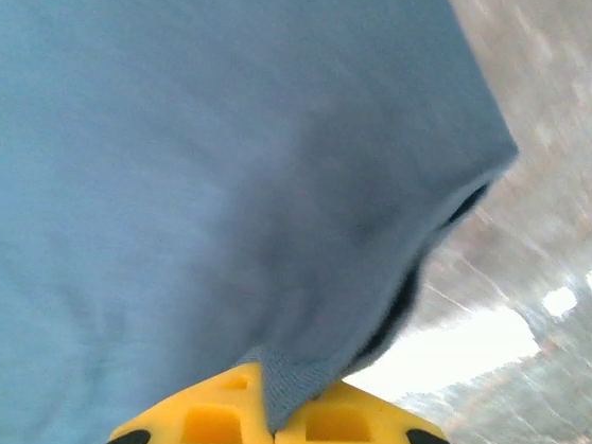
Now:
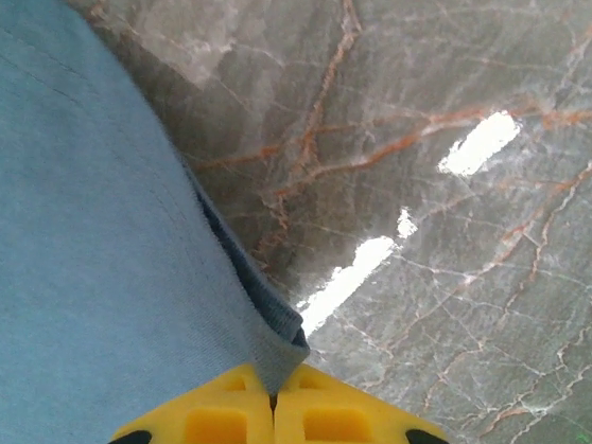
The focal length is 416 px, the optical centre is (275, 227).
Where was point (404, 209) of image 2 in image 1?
out of view
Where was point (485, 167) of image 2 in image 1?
out of view
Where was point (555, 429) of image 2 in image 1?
out of view
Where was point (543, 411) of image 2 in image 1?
out of view
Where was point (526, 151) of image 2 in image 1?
out of view
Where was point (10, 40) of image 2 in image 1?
out of view
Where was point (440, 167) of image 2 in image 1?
out of view
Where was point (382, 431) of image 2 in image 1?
on the gripper
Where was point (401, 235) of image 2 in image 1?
out of view
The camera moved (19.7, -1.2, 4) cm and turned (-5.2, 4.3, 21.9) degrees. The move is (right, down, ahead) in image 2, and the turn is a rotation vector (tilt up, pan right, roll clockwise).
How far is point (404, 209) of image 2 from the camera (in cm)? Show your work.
Match in image 1: out of view, so can't triangulate
Depth by eye ≈ 10.6 cm
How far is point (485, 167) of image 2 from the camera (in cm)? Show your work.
Match in image 1: out of view, so can't triangulate
Depth by eye ≈ 10.0 cm
